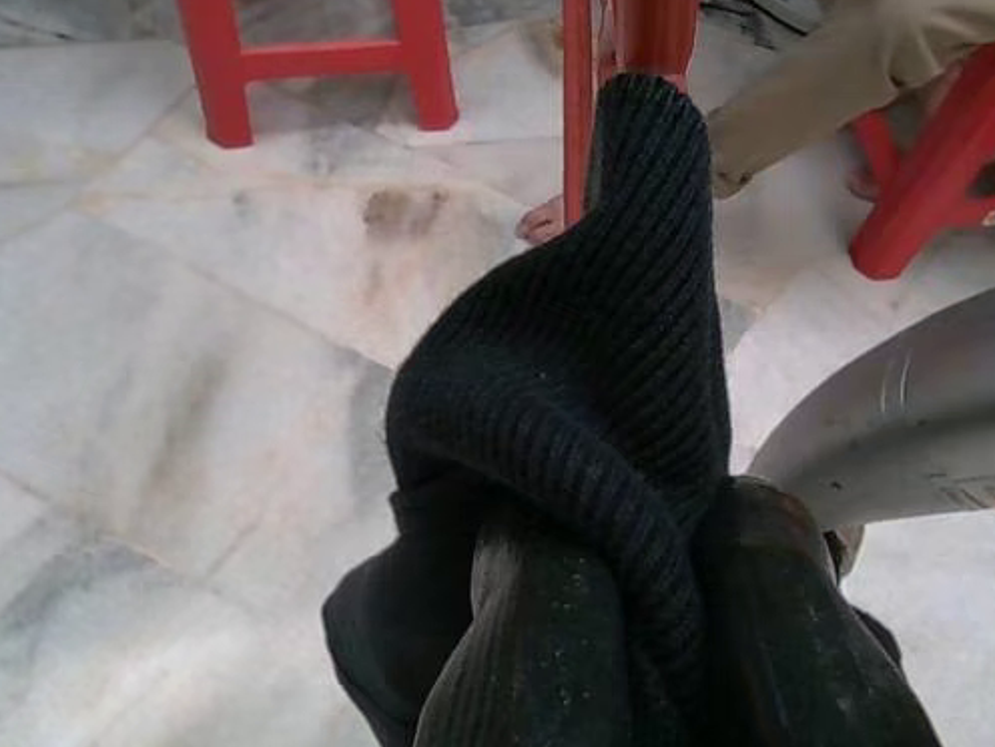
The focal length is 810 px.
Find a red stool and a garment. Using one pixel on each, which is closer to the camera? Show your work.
Red stool: at (225, 67), depth ≈ 95.7 cm
Garment: at (893, 33), depth ≈ 74.4 cm
Depths: 74.4 < 95.7
Closer to the camera: garment
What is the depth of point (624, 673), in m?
0.061
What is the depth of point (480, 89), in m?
1.150
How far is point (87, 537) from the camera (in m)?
0.825
